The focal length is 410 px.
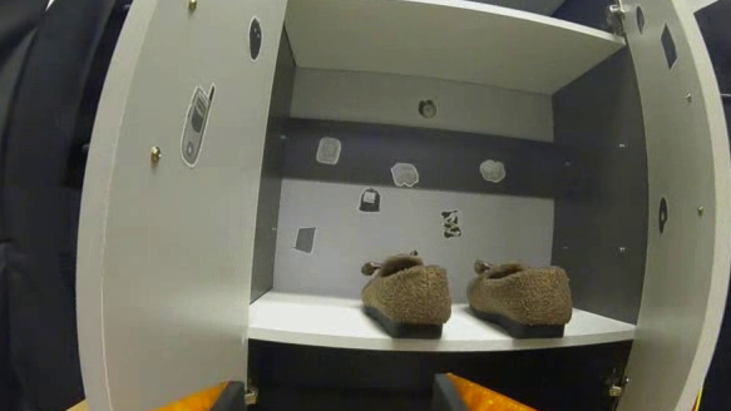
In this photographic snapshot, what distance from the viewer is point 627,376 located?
0.424 m

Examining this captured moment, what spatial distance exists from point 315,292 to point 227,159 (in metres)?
0.460

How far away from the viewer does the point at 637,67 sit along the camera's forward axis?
46.2 cm

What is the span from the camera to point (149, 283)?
0.193 metres

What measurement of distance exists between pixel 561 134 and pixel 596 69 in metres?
0.181

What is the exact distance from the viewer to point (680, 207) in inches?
15.25

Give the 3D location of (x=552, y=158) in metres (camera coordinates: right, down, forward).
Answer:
(0.386, -0.108, 0.760)

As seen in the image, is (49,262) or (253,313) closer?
(253,313)

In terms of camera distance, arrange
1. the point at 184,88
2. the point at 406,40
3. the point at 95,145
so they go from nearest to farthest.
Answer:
the point at 95,145 < the point at 184,88 < the point at 406,40

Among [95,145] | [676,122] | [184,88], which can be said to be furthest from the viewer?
[676,122]

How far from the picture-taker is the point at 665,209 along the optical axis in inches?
16.52

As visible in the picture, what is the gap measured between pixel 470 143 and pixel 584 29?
1.101 feet

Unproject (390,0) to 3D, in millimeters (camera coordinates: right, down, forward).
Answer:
(39, -315, 480)

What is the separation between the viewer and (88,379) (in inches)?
5.57

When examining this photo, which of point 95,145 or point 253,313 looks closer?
point 95,145

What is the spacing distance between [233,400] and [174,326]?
11.7 centimetres

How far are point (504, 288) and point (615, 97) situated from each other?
40.7 cm

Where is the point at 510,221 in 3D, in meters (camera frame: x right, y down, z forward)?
(0.285, 0.035, 0.749)

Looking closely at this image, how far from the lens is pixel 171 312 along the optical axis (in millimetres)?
221

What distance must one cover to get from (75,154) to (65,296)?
17.46 inches

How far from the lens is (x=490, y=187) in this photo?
0.748 m

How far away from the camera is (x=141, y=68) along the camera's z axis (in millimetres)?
161

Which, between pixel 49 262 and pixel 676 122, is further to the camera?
pixel 49 262
